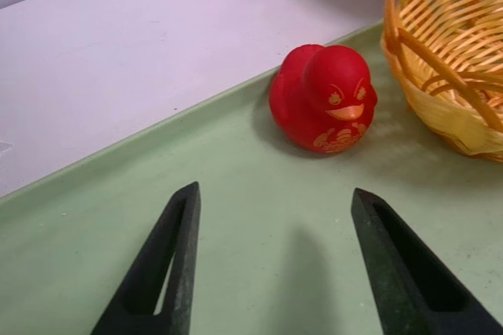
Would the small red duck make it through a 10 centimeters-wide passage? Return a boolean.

True

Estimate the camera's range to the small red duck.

From where the picture was taken, the small red duck is about 14.3 centimeters away.

